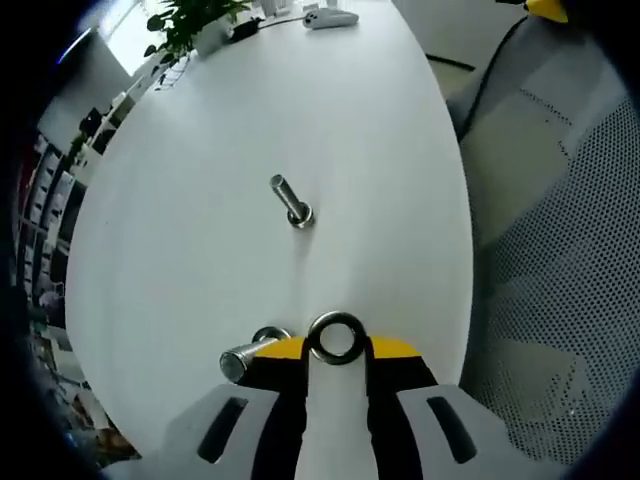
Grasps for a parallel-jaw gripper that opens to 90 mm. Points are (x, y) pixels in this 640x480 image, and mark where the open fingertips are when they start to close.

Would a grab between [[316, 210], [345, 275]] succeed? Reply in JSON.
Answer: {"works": false, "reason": "misses"}

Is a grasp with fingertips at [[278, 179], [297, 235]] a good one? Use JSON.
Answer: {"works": true}

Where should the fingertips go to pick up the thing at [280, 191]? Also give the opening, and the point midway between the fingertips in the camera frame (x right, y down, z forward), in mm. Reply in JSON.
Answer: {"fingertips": [[262, 219], [320, 184]], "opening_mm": 49, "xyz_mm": [-30, -31, 147]}

